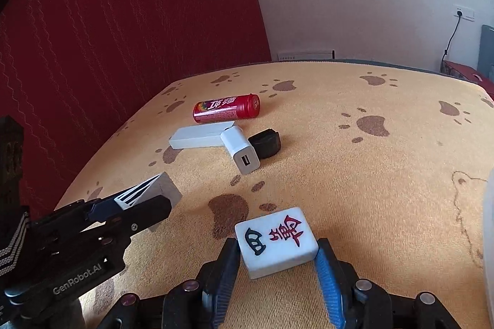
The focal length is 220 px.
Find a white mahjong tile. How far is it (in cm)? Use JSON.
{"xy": [276, 242], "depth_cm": 11.1}
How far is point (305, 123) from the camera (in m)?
0.25
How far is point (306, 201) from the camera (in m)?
0.18
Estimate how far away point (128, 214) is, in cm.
12.1
